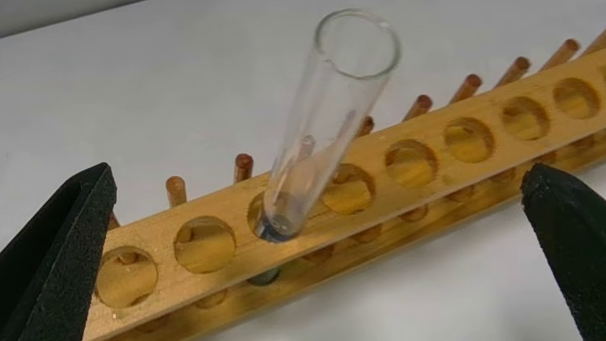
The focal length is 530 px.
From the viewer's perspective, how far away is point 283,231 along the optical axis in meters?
0.191

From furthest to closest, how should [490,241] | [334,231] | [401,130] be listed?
[490,241] > [401,130] > [334,231]

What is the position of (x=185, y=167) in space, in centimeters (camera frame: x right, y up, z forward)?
(-6.7, 0.1, 29.7)

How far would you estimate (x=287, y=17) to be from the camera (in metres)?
0.355

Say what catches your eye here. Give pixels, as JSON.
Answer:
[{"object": "blue tube", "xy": [323, 119]}]

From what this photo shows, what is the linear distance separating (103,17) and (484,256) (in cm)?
27.6

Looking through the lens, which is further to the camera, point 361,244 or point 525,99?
point 361,244

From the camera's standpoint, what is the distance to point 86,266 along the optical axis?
97 mm

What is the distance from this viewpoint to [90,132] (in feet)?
0.982

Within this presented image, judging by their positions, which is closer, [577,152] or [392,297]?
[392,297]

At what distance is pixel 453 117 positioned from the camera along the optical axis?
0.748 ft

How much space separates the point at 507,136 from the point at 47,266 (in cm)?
19.7

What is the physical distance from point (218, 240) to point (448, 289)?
0.149 m

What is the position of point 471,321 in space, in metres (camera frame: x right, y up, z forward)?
(0.090, -0.081, 0.281)

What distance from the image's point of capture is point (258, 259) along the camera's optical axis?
0.189 metres

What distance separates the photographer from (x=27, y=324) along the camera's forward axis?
7.3 cm

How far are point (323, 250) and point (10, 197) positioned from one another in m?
0.171

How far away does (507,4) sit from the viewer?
1.264 feet
